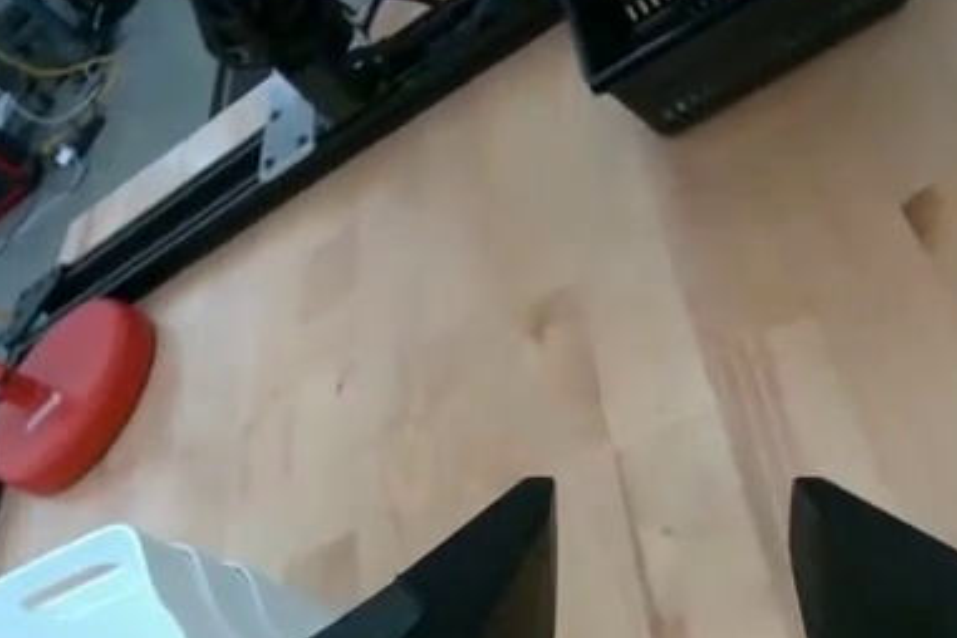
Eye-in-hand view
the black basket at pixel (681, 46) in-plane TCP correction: right 3 cm, up 7 cm
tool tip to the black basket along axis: 28 cm
